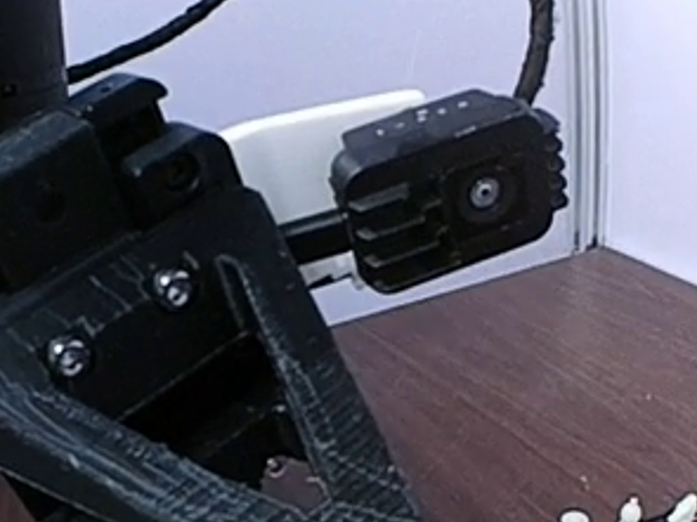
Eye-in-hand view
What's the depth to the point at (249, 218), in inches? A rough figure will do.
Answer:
6 in
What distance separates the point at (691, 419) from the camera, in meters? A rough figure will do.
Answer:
0.50 m
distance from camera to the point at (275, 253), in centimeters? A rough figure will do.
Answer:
14 cm
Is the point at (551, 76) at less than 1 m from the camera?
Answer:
yes
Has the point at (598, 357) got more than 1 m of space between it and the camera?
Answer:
no
